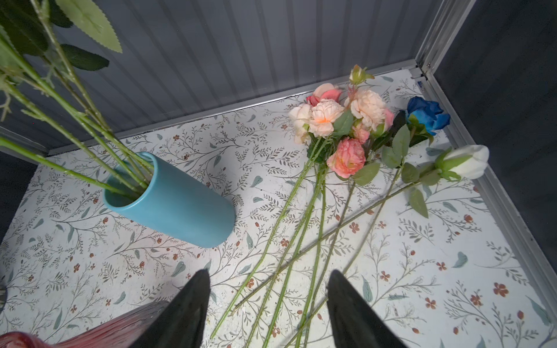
Prompt: If you reflected this image in a mirror held along its side edge, would the reflection show the peach rose at 347,161 to the left or right of the pink vase at 117,334? Answer in JSON.
Response: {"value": "left"}

Prompt: If a printer prints this photo starting from its top edge, which of the pink vase at 117,334 or the blue rose at 424,109 gets printed first? Answer in JSON.
Response: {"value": "the blue rose"}

Prompt: Rotate this picture by 180°. Which side is the blue vase at 178,207 on relative to the blue rose at 424,109, left or right? Answer in JSON.
Response: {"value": "right"}

Prompt: If this photo were mirrored horizontally, would the blue rose at 424,109 appear to the right or left of the blue vase at 178,207? Answer in JSON.
Response: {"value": "left"}

Prompt: A curtain is lowered over the photo from its top edge. Which of the pink vase at 117,334 or the peach rose at 347,161 gets covered first? Answer in JSON.
Response: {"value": "the peach rose"}

